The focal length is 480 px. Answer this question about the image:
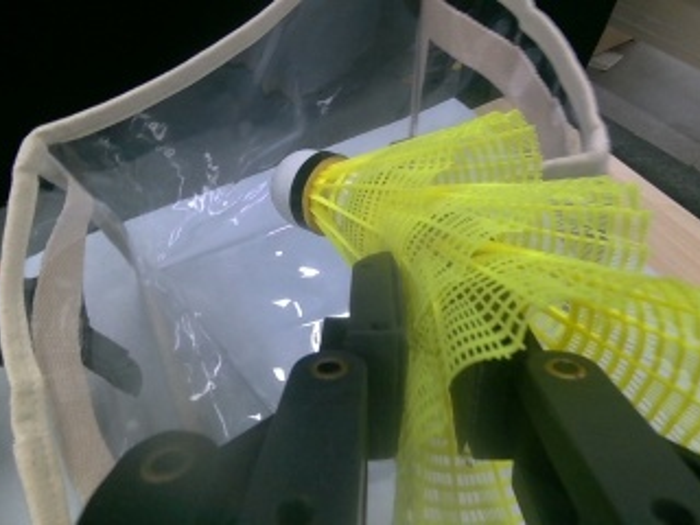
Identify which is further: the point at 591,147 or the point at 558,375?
the point at 591,147

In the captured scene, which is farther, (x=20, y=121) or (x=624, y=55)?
(x=624, y=55)

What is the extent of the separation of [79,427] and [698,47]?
5.335ft

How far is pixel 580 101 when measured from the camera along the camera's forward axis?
0.576ft

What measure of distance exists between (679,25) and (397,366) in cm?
162.1

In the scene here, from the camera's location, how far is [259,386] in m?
0.322

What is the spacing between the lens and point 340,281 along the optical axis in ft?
1.218

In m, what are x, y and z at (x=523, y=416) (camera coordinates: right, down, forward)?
(0.026, 0.023, 0.071)

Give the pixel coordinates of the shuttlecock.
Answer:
(493,252)

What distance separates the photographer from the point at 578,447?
0.052 metres

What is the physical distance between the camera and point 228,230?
412 mm

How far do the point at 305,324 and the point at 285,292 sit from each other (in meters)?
0.034

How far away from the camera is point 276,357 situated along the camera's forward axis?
0.333 meters

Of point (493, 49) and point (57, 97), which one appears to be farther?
point (57, 97)

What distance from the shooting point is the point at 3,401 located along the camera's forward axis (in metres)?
0.329

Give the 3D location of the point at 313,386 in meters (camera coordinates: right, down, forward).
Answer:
(-0.005, 0.017, 0.066)

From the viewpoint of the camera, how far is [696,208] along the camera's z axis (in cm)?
127.2

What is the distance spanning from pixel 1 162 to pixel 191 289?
1046mm
